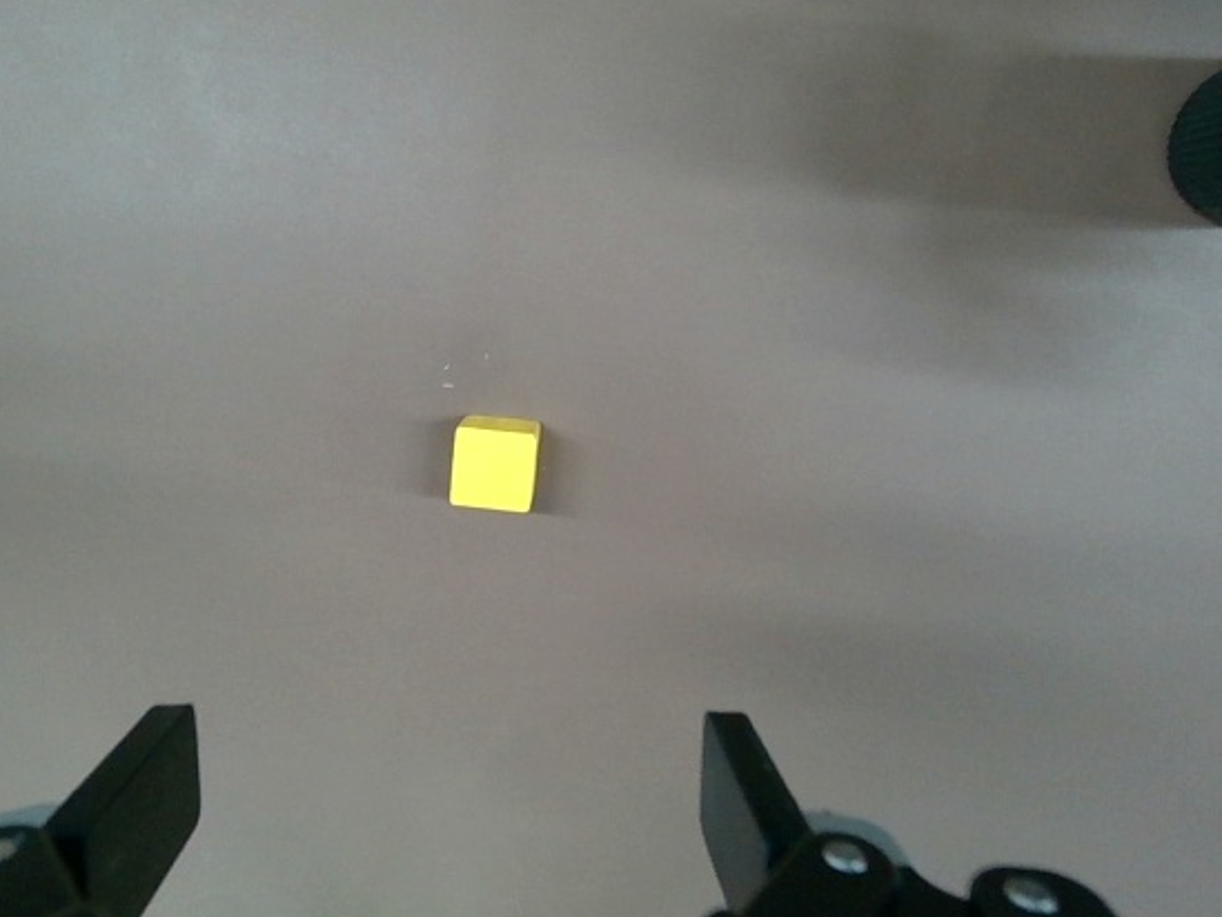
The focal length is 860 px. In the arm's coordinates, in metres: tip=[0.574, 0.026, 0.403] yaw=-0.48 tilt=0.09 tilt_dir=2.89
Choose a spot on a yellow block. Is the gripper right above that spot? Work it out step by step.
Yellow block: pixel (497, 448)
Going straight down, the gripper lands at: (547, 425)
Offset right in the image ≈ -0.028 m
Offset up in the image ≈ -0.005 m
Image right, in the arm's axes = (cos(yaw), sin(yaw)) = (cos(-0.48), sin(-0.48)) = (0.887, -0.462)
Image up, in the arm's axes = (-sin(yaw), cos(yaw)) = (0.462, 0.887)
Move = offset right × image right + offset up × image up = -0.028 × (0.887, -0.462) + (-0.005) × (0.462, 0.887) = (-0.027, 0.009) m
New position = tip + move = (0.574, 0.026) + (-0.027, 0.009) = (0.547, 0.035) m
Length of the move = √((-0.027)² + 0.009²) = 0.028 m
Lined up (within 0.02 m)? 0.028 ≥ 0.02, so no
